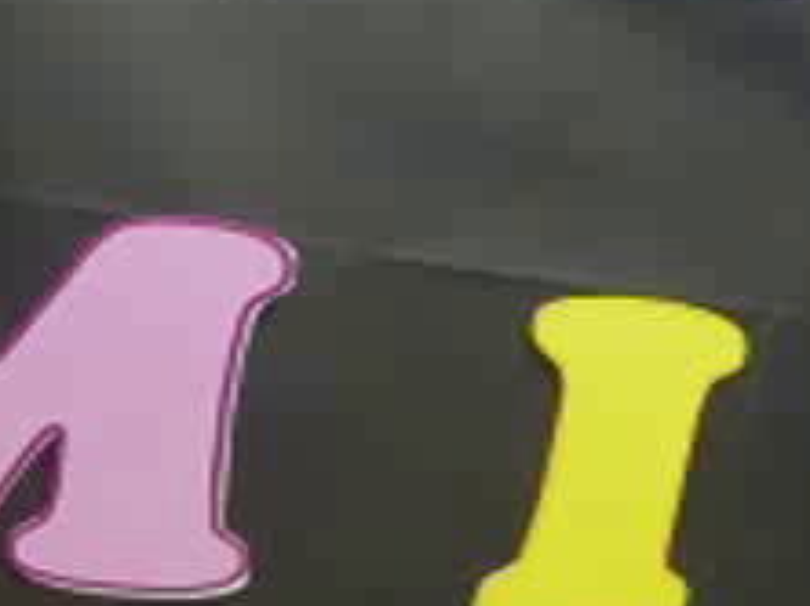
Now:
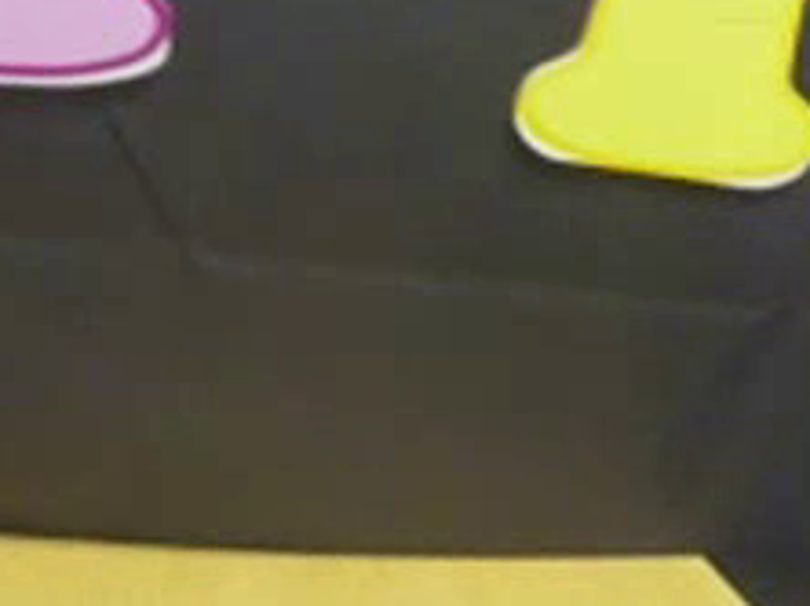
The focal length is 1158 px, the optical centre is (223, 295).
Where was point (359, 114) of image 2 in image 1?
[369, 604]
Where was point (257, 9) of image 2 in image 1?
[304, 538]
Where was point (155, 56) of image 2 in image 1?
[240, 581]
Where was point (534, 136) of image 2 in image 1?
out of view
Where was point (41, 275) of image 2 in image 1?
out of view
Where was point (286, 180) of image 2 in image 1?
out of view
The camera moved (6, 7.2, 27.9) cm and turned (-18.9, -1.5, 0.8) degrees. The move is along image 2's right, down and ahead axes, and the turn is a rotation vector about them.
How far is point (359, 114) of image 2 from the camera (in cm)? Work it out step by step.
Match in image 1: (369, 604)
Lens distortion: too large to triangulate
Depth by eye: about 52.5 cm
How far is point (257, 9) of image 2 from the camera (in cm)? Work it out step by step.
Match in image 1: (304, 538)
Lens distortion: too large to triangulate
Depth by eye: about 50.2 cm
